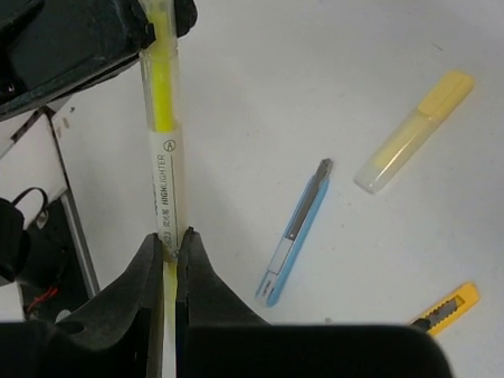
What length does the yellow highlighter seen at (x=456, y=84) have (cm)?
11.9
Is the yellow highlighter seen at (x=456, y=84) more than 1cm in width? Answer yes or no.
Yes.
